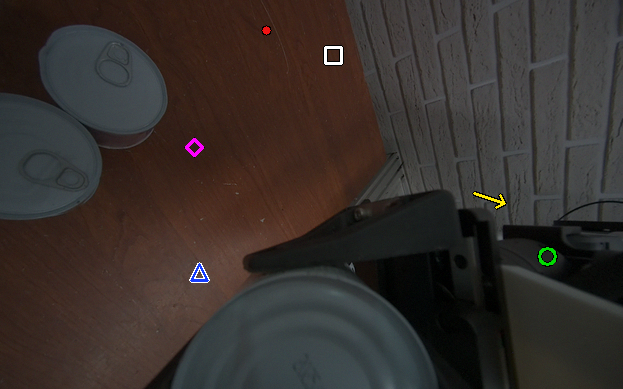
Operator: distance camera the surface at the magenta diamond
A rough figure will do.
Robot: About 271 mm.
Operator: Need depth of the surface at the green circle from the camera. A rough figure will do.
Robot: About 140 mm.
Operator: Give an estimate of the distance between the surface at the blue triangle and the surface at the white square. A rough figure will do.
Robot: About 456 mm.
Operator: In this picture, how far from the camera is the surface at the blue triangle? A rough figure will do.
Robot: About 274 mm.
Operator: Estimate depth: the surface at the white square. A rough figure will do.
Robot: About 458 mm.
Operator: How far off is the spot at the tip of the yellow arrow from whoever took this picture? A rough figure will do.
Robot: About 551 mm.
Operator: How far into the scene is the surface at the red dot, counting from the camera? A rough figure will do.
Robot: About 344 mm.
